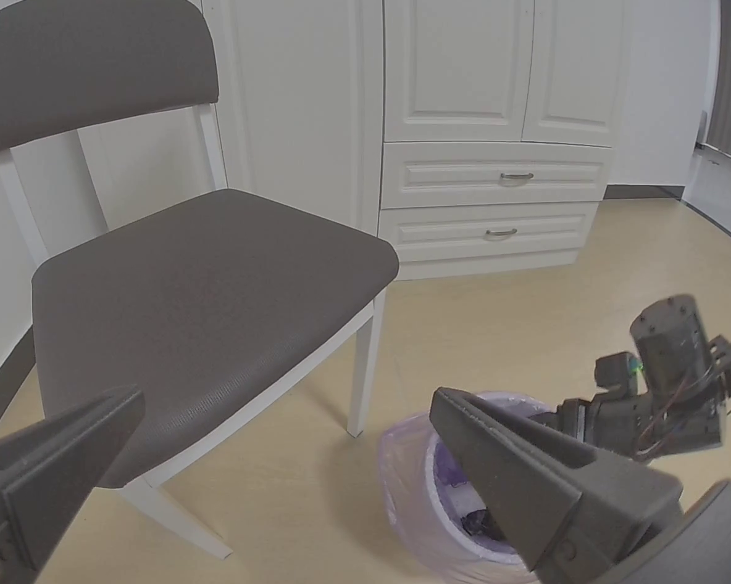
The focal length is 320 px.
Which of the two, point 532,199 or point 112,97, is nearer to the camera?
point 112,97

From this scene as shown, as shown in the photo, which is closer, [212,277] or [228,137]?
[212,277]

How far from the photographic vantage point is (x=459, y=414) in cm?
9.1

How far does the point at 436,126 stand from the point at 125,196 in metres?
0.846

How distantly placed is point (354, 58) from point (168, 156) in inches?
20.16

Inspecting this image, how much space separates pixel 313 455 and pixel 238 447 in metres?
0.150

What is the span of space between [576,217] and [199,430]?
4.001 ft

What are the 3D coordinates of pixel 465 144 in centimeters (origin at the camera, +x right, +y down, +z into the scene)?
(27.3, -36.7, 77.8)

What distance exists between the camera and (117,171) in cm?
62.1

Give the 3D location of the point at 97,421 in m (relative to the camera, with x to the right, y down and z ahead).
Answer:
(-0.065, 0.037, 0.062)

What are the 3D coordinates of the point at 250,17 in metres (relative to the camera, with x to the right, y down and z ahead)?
(-0.214, -0.579, 0.489)

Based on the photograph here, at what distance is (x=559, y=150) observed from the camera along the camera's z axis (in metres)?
0.843

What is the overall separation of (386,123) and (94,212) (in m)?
1.069

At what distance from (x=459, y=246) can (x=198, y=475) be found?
0.909 metres

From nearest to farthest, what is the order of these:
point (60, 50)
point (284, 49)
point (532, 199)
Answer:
point (60, 50) → point (284, 49) → point (532, 199)

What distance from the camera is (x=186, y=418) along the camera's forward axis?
19.5 centimetres

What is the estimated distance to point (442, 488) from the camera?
478 millimetres

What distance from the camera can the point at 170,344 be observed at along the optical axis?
0.780 ft

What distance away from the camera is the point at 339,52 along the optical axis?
1.915 ft

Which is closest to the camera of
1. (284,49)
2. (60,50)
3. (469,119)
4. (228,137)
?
(60,50)

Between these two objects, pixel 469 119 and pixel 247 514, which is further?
pixel 469 119

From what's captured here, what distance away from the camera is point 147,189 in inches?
26.54

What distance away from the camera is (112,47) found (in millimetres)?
259
